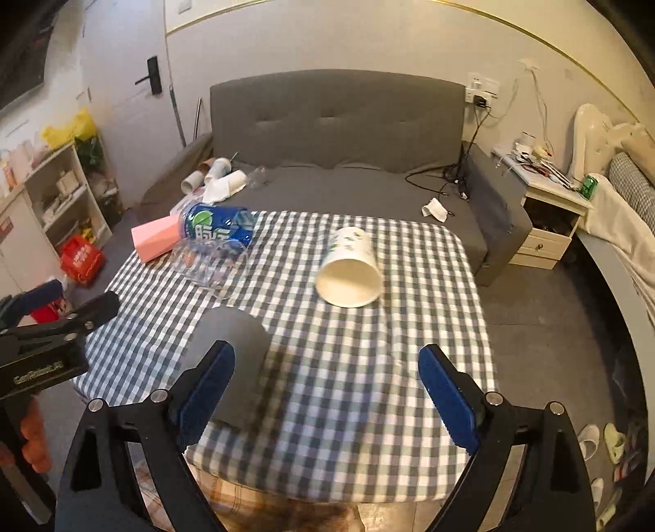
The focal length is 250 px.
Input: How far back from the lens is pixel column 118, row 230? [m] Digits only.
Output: 1.362
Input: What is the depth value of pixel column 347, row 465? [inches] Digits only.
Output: 6.6
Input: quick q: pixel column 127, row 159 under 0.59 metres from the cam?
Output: Nope
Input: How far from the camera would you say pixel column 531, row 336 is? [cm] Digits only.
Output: 73.0
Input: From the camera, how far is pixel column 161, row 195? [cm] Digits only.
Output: 79.4
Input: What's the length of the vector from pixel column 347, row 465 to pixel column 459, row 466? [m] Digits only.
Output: 0.104
